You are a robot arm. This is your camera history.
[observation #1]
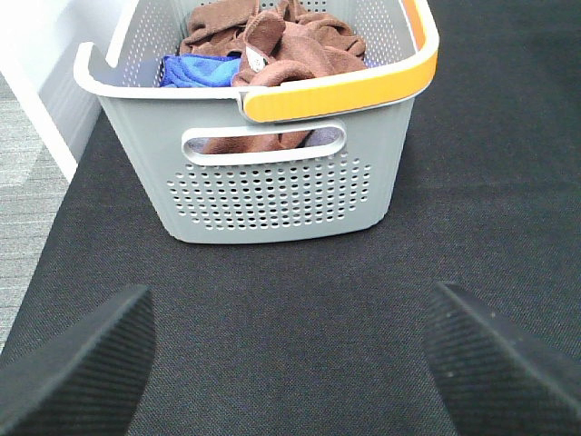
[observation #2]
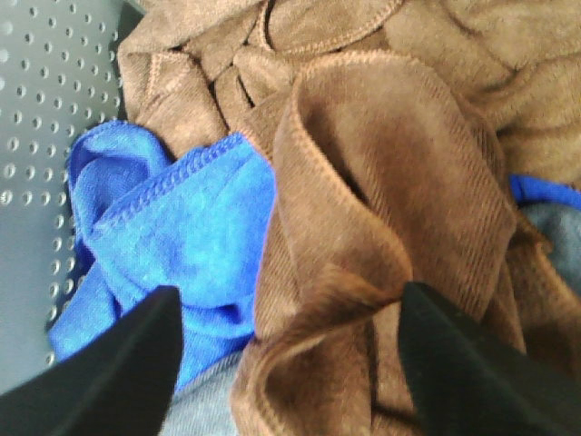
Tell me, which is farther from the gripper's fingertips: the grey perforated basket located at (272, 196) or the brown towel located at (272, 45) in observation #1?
the brown towel
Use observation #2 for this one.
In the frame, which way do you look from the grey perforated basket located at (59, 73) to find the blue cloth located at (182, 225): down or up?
down
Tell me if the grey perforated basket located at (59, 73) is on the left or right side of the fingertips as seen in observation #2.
left
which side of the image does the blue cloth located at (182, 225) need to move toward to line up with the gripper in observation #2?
right
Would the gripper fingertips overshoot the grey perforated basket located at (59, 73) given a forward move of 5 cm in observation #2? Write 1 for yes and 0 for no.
0
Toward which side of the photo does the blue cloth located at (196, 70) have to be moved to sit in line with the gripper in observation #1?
right
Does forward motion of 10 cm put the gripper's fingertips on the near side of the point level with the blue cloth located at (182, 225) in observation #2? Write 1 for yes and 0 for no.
0
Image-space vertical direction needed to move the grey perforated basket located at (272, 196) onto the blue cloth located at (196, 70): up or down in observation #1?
up
